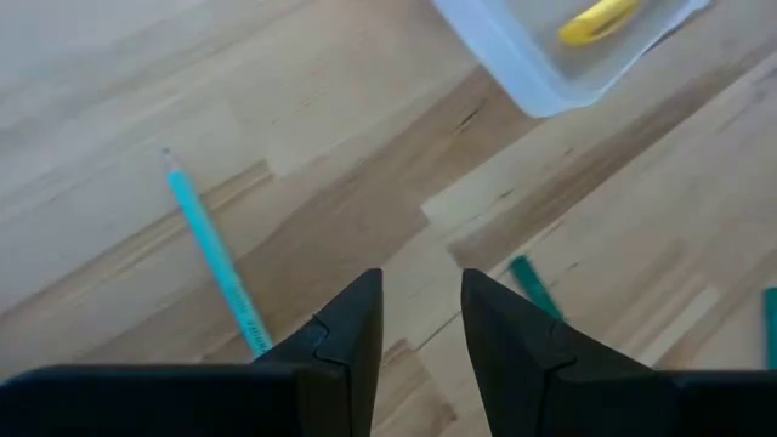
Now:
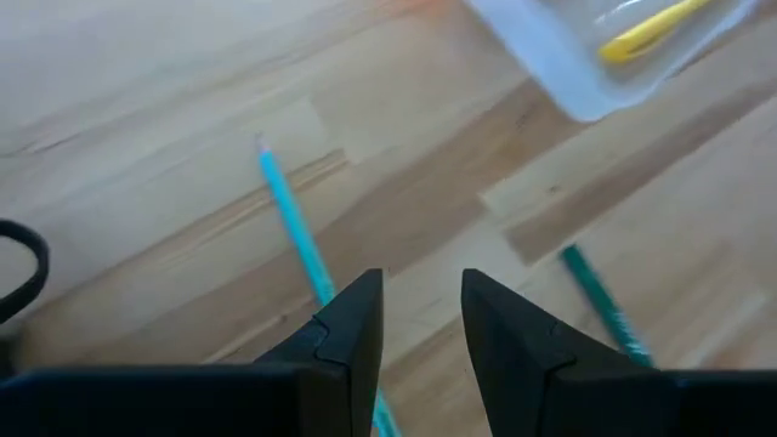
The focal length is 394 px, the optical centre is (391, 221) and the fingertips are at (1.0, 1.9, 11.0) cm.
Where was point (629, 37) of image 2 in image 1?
[590, 17]
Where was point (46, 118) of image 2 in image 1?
out of view
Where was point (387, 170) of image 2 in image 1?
[318, 183]
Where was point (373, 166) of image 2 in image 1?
[301, 179]
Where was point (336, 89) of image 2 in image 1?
[258, 88]
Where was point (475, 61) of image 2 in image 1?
[418, 47]
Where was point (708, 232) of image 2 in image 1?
[664, 234]
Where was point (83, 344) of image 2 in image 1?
out of view
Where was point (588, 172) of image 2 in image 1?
[541, 174]
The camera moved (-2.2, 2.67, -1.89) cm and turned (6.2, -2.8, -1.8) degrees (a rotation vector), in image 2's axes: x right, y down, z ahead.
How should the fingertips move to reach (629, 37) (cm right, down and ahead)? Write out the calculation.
Match in image 1: (590, 17)
Lens distortion: small
With the camera's turn undone = (590, 17) rotated by (-6.2, 2.8, 1.8) degrees = (610, 70)
Parallax in y = 70 - 37 = 33 px
Pixels from centre = 70 - 221 = -151 px
Depth = (focal length · move down - pixels from centre · move ahead) / parallax = (394 · 2.67 - (-151) · (-1.89)) / 33 = (1051.98 - 285.39) / 33 = 766.59 / 33 = 23.2 cm
Right of the camera ≈ 14.2 cm
Down from the camera ≈ -11.0 cm
From the fingertips = (right, down, depth) - fingertips = (14.2, -11.0, 23.2) - (1.0, 1.9, 11.0) = (13.2, -12.9, 12.2) cm
Would closing now pinch that exact spot? no
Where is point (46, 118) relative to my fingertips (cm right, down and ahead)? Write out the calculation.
Match in image 1: out of view, so can't triangulate
Depth ≈ 17.7 cm
Right of the camera ≈ -15.7 cm
Down from the camera ≈ -4.7 cm
From the fingertips = (right, down, depth) - fingertips = (-15.7, -4.7, 17.7) - (1.0, 1.9, 11.0) = (-16.7, -6.6, 6.7) cm
Would closing now pinch that exact spot? no
